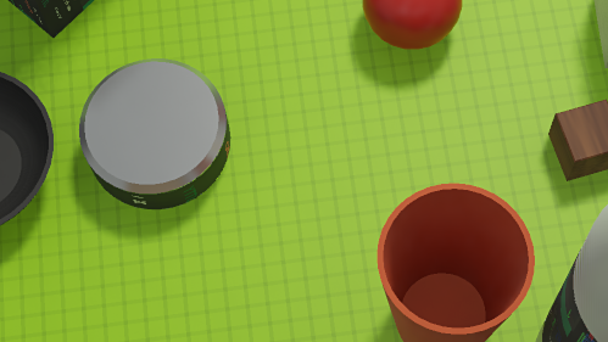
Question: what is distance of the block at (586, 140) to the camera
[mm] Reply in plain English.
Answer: Estimated at 734 mm.

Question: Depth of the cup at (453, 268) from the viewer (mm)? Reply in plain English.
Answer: The depth is 729 mm.

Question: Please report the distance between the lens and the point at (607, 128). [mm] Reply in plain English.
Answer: Around 736 mm.

